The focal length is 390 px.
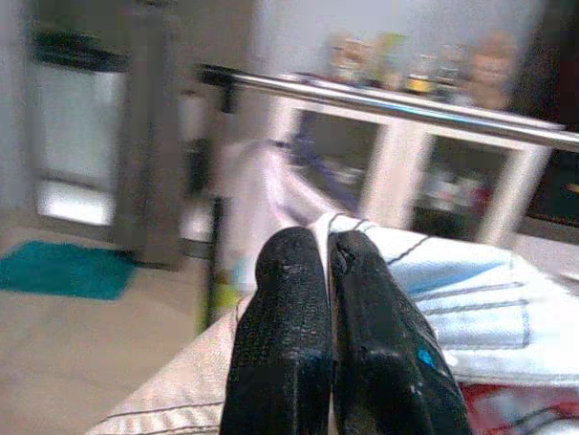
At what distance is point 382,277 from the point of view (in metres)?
0.073

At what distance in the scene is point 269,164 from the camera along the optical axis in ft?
1.780

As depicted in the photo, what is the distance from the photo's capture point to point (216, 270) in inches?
23.08

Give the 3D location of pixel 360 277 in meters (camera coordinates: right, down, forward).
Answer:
(0.013, 0.011, 0.072)

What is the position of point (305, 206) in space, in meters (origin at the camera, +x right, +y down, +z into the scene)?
(0.021, -0.015, 0.519)

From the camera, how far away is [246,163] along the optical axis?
58.0 centimetres

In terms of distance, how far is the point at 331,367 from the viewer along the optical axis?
0.061 metres

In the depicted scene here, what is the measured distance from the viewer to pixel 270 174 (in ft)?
1.787

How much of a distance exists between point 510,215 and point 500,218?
26 mm

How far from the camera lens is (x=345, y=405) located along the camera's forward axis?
0.064 m

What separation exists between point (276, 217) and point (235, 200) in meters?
0.102

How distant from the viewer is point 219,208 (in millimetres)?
536

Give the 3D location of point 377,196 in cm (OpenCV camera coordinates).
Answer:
(22.9, -5.5, 100.9)

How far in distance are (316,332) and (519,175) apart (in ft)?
3.506

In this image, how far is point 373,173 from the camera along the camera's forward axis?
0.993 metres
